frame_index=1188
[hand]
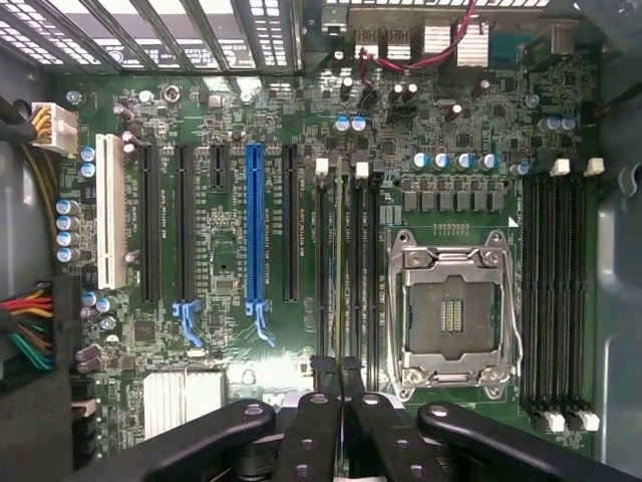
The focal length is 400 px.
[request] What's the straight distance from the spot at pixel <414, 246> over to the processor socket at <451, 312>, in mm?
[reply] 46
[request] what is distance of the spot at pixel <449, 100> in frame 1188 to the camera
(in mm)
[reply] 234
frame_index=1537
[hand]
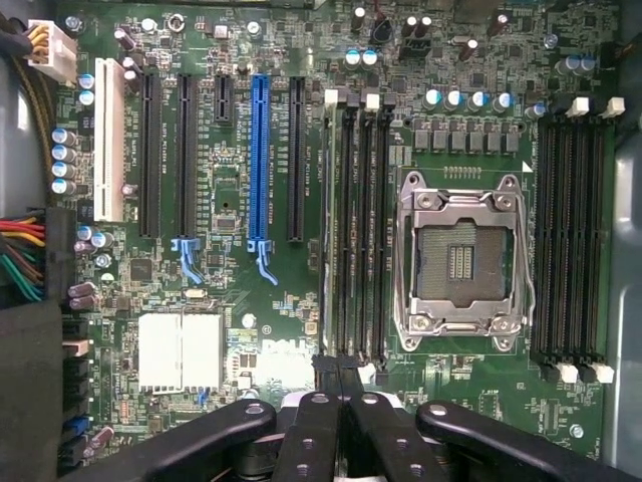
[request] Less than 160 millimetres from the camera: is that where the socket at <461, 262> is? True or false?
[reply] False.
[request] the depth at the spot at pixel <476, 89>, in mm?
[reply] 228
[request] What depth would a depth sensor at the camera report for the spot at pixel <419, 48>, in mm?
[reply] 219
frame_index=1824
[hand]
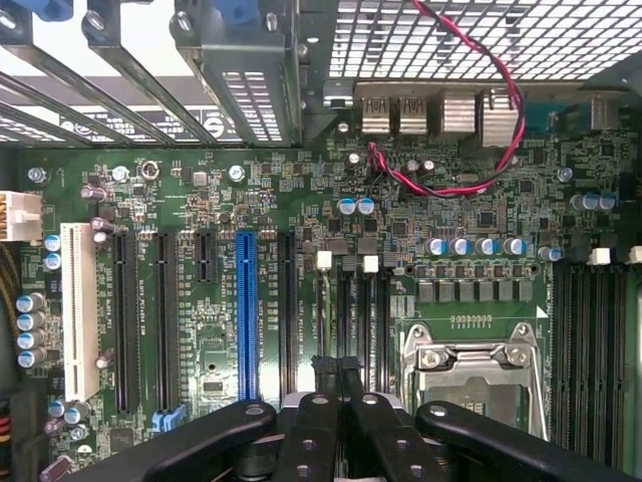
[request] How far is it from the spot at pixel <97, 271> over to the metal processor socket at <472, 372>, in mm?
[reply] 199
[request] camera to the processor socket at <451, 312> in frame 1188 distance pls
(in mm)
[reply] 237
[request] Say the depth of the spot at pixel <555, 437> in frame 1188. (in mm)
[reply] 244
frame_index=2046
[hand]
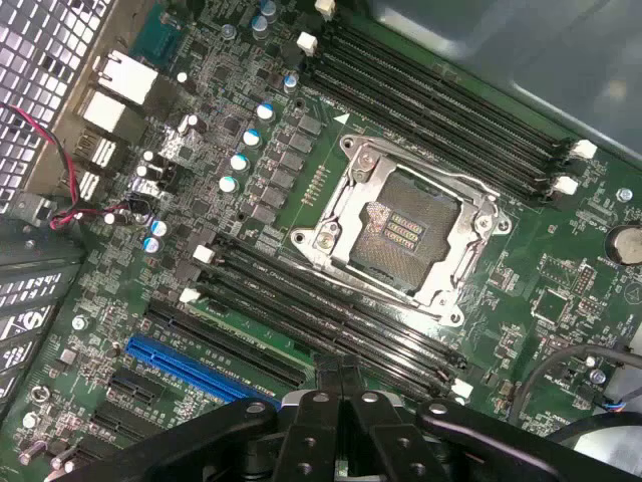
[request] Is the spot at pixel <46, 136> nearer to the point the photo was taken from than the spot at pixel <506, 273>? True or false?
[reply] True.
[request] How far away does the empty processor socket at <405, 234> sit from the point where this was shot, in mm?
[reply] 219
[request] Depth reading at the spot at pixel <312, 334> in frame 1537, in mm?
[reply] 229
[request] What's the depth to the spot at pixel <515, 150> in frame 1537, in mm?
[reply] 224
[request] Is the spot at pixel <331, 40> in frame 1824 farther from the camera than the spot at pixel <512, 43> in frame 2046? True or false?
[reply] False.
